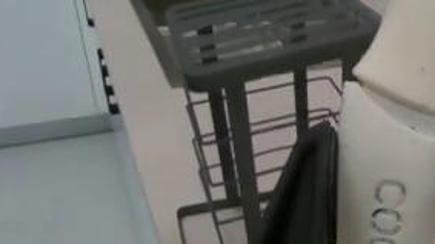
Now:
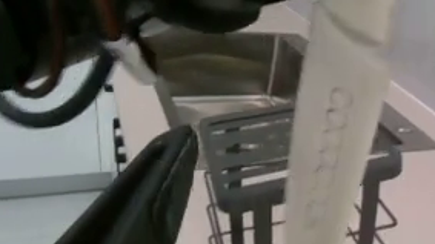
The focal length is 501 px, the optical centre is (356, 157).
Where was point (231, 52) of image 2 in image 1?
out of view
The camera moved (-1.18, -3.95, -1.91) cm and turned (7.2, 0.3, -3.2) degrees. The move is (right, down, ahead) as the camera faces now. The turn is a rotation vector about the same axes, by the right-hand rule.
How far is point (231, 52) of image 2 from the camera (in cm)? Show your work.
Match in image 1: out of view, so can't triangulate
Depth ≈ 122.9 cm
